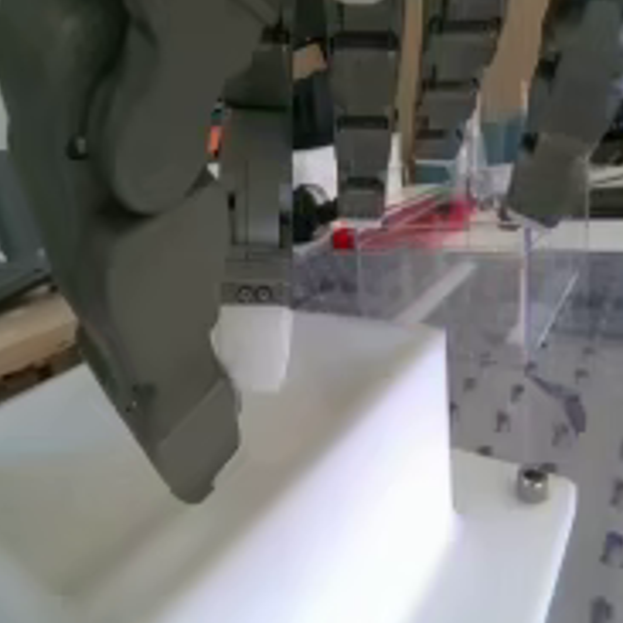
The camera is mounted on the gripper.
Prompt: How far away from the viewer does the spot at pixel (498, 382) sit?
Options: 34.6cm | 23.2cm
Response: 23.2cm

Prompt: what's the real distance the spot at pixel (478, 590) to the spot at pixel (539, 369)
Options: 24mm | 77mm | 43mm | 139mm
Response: 139mm

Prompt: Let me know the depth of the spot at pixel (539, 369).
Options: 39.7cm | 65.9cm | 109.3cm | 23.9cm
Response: 23.9cm

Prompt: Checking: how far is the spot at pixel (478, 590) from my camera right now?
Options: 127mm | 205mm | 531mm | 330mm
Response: 127mm

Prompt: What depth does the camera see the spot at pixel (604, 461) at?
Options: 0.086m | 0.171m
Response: 0.171m

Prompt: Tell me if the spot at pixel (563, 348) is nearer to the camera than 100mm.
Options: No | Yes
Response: No

